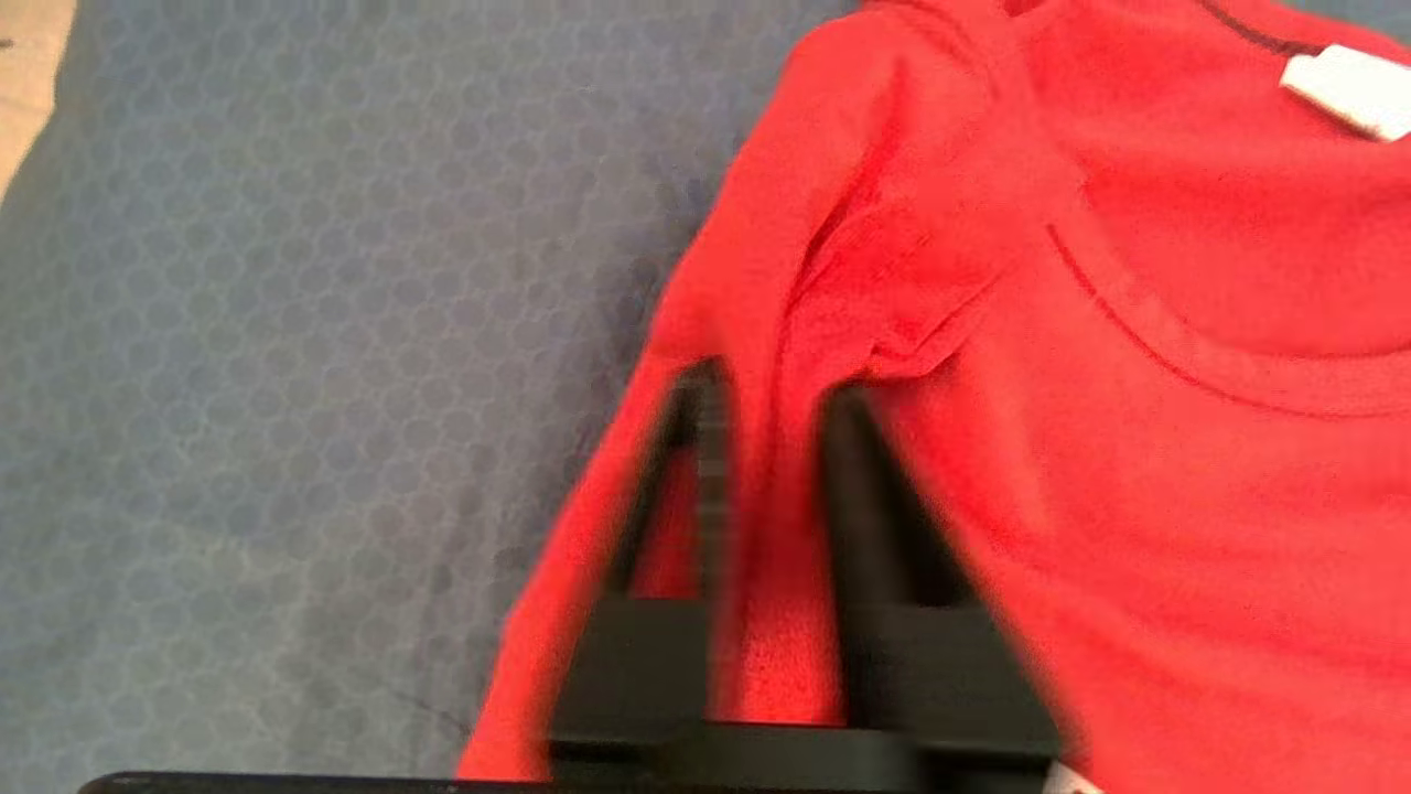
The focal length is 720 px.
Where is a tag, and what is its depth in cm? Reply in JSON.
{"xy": [1349, 81], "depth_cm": 16.6}
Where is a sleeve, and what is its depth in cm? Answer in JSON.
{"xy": [800, 163], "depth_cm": 13.5}
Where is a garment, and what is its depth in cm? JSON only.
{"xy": [1051, 229], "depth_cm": 15.6}
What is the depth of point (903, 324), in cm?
14.7
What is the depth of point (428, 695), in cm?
15.2
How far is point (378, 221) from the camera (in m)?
0.16
